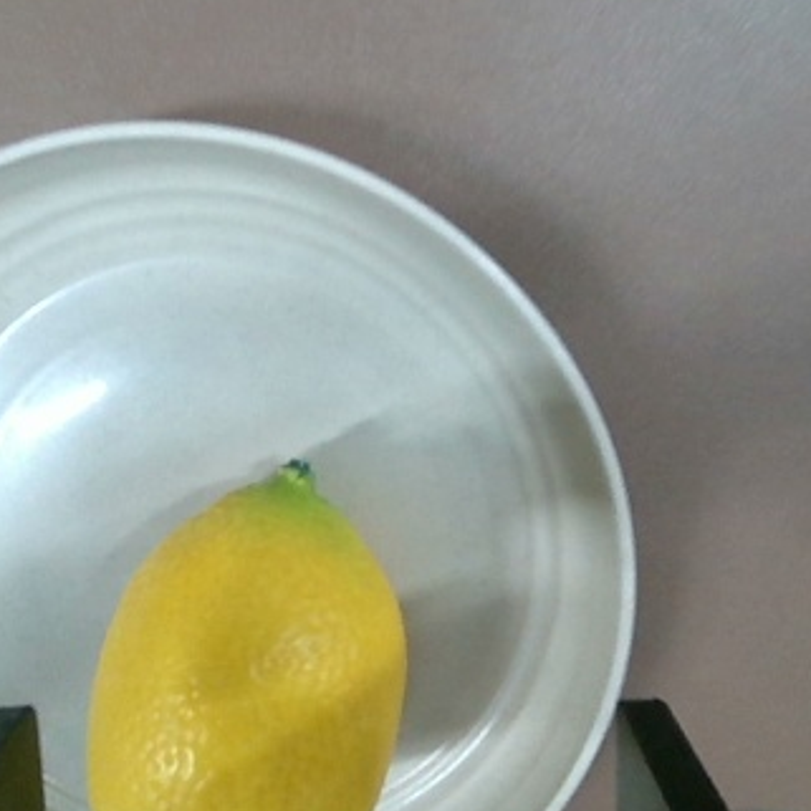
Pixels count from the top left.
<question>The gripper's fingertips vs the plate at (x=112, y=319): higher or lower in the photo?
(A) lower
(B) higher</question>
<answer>A</answer>
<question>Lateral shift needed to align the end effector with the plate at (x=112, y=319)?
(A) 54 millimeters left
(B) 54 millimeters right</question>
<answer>A</answer>
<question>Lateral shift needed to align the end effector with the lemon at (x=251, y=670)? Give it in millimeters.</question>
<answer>15 millimeters left</answer>
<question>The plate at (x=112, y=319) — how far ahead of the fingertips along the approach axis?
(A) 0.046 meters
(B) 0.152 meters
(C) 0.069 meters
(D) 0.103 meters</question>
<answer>C</answer>
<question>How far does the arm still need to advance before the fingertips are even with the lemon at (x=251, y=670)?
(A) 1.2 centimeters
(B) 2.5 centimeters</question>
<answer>A</answer>
